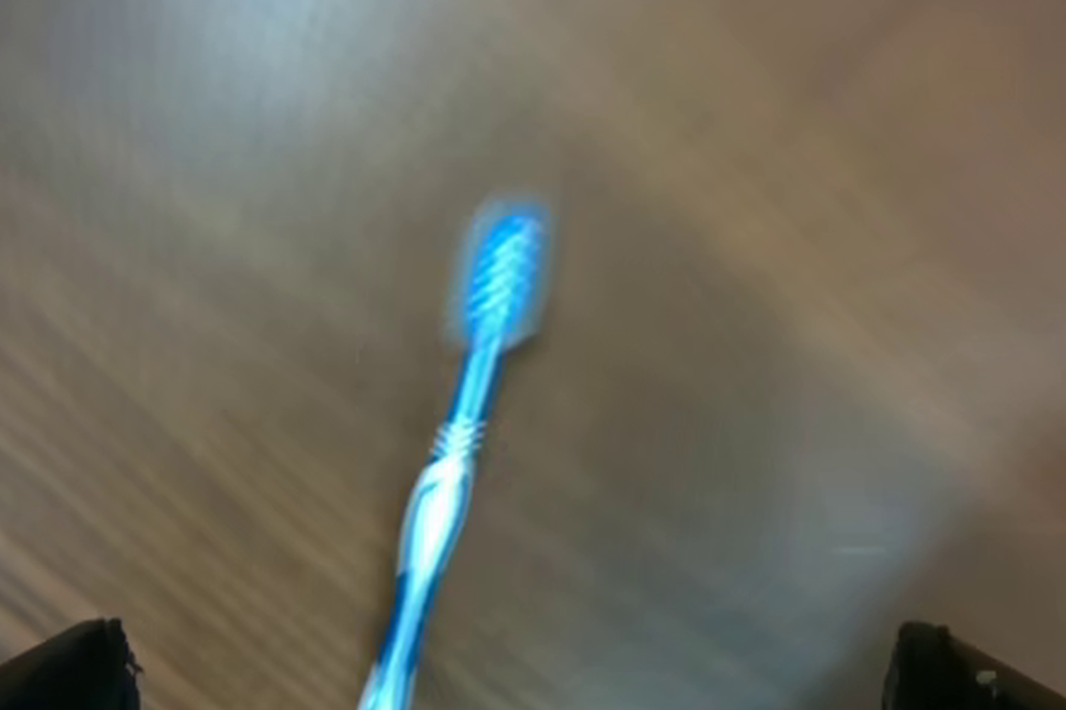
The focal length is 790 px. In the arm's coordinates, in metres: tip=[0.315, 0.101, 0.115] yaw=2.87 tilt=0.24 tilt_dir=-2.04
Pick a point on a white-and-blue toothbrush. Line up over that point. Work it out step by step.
White-and-blue toothbrush: at (493, 316)
Going straight down, the gripper lands at: (487, 406)
Error right in the image ≈ 0.001 m
Error up in the image ≈ 0.025 m
Image right, in the arm's axes = (cos(yaw), sin(yaw)) = (cos(2.87), sin(2.87)) = (-0.963, 0.268)
Image up, in the arm's axes = (-sin(yaw), cos(yaw)) = (-0.268, -0.963)
Move = error right × image right + error up × image up = 0.001 × (-0.963, 0.268) + 0.025 × (-0.268, -0.963) = (-0.008, -0.024) m
New position = tip + move = (0.315, 0.101) + (-0.008, -0.024) = (0.307, 0.077) m
Distance to move = √((-0.008)² + (-0.024)²) = 0.025 m
Lined up to begin with (within 0.02 m)? 0.025 ≥ 0.02, so no
